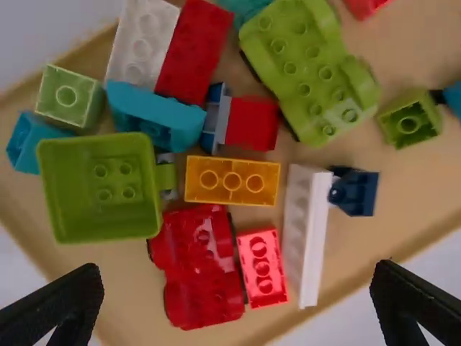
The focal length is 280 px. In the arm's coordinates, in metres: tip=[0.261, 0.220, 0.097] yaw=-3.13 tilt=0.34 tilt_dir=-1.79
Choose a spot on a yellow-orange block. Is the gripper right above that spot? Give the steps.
Yellow-orange block: at (231, 180)
Spot straight below the gripper: (225, 208)
Gap right in the image ≈ 0.004 m
Gap up in the image ≈ 0.019 m
Image right, in the arm's axes = (cos(yaw), sin(yaw)) = (cos(-3.13), sin(-3.13)) = (-1.000, -0.012)
Image up, in the arm's axes = (-sin(yaw), cos(yaw)) = (0.012, -1.000)
Move = gap right × image right + gap up × image up = 0.004 × (-1.000, -0.012) + 0.019 × (0.012, -1.000) = (-0.004, -0.019) m
Goal = tip + move = (0.261, 0.220) + (-0.004, -0.019) = (0.257, 0.201) m
Length of the move = √((-0.004)² + (-0.019)²) = 0.019 m
Lined up (within 0.02 m)? 0.019 < 0.02, so yes
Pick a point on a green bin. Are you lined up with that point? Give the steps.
Green bin: at (101, 187)
Spot straight below the gripper: (225, 208)
Gap right in the image ≈ -0.080 m
Gap up in the image ≈ 0.017 m
Image right, in the arm's axes = (cos(yaw), sin(yaw)) = (cos(-3.13), sin(-3.13)) = (-1.000, -0.012)
Image up, in the arm's axes = (-sin(yaw), cos(yaw)) = (0.012, -1.000)
Move = gap right × image right + gap up × image up = -0.080 × (-1.000, -0.012) + 0.017 × (0.012, -1.000) = (0.080, -0.016) m
Goal = tip + move = (0.261, 0.220) + (0.080, -0.016) = (0.341, 0.204) m
Length of the move = √(0.080² + (-0.016)²) = 0.082 m
Lined up (within 0.02 m)? 0.082 ≥ 0.02, so no
